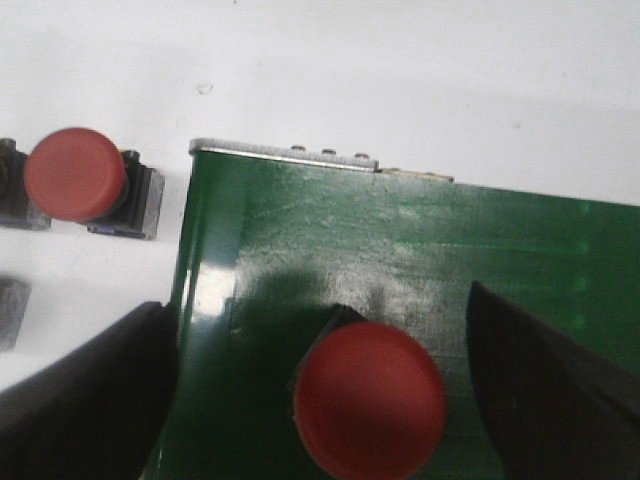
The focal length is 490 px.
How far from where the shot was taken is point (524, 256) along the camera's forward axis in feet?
0.672

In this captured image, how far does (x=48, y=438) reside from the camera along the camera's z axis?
2.49 inches

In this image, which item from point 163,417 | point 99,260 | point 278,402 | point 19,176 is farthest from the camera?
point 99,260

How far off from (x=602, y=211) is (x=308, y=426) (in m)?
0.161

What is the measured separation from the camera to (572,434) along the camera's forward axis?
7.4cm

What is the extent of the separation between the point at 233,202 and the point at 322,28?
0.142m

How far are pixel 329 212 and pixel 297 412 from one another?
0.332 ft

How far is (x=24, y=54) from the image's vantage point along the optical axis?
28.2cm

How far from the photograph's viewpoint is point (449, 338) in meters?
0.200

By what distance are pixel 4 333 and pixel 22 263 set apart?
0.037 meters

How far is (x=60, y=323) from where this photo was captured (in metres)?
0.261

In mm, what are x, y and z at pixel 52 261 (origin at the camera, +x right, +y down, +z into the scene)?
(-143, 22, 266)

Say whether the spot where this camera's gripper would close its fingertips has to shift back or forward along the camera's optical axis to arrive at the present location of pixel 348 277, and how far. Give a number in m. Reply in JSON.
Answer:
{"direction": "forward", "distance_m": 0.086}

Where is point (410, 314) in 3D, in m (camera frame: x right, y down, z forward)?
(0.036, 0.038, 0.201)

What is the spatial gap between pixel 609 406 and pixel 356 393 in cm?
5.8

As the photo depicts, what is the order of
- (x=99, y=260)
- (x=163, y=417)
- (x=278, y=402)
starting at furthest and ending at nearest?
(x=99, y=260), (x=278, y=402), (x=163, y=417)

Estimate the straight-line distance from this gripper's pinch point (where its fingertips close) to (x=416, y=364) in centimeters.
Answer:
2.3

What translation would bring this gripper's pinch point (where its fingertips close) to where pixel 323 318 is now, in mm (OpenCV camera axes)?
(1, 7, 83)

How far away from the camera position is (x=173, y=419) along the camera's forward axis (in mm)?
191

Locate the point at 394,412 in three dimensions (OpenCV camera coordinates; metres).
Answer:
(0.017, 0.044, 0.114)

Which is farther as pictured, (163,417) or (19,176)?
(19,176)

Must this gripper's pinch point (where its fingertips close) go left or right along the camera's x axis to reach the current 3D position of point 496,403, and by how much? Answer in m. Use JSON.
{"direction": "right", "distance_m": 0.037}

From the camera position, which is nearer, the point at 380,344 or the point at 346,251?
the point at 380,344

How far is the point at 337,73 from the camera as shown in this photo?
0.945 ft

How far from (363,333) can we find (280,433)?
0.092 meters

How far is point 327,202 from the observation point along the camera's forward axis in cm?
20.5

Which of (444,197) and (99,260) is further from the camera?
(99,260)
